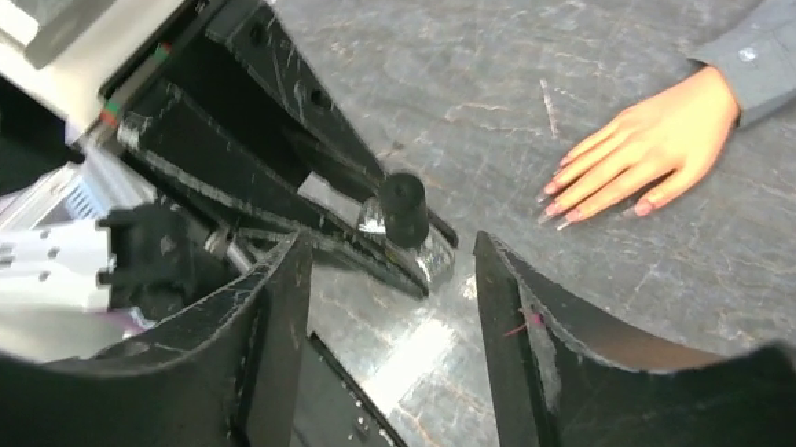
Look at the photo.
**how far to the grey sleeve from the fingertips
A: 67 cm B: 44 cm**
B

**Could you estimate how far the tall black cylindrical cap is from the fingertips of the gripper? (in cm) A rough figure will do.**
2 cm

